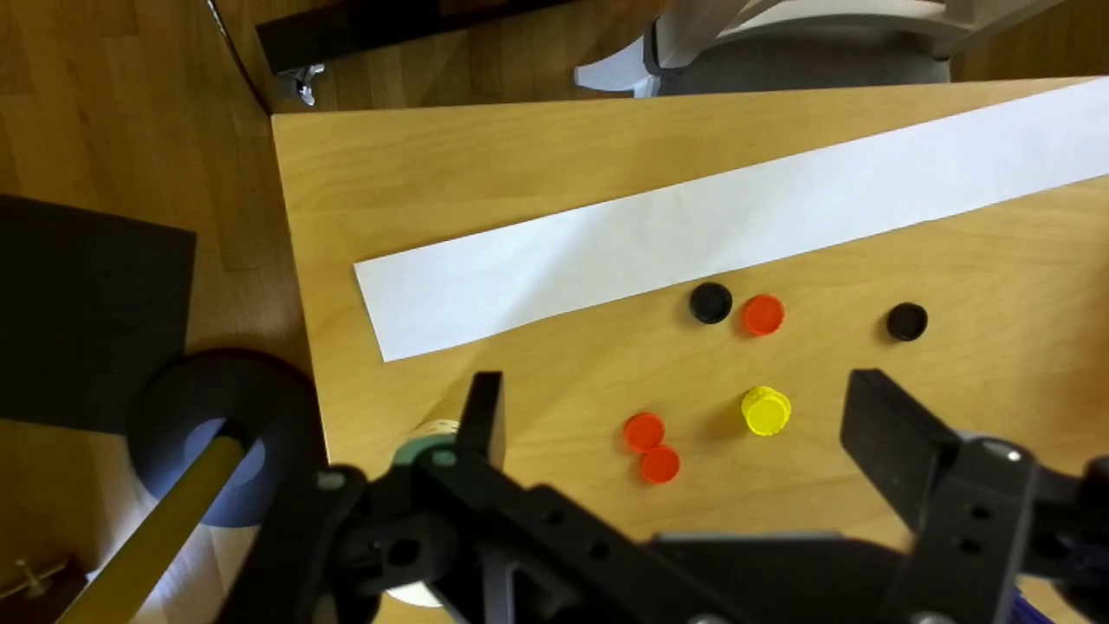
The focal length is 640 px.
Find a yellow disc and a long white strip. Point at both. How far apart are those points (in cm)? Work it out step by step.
Yellow disc: at (764, 406), depth ≈ 49.4 cm
Long white strip: at (452, 291), depth ≈ 45.1 cm
Offset across the image ≈ 25.1 cm
Depth offset = 49.4 − 45.1 = 4.3 cm
Total distance = √(offset across the image² + depth offset²) = √(25.1² + 4.3²) = 25.5 cm
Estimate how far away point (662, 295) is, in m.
0.478
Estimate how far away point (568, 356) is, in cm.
47.8
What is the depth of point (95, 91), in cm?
107.7
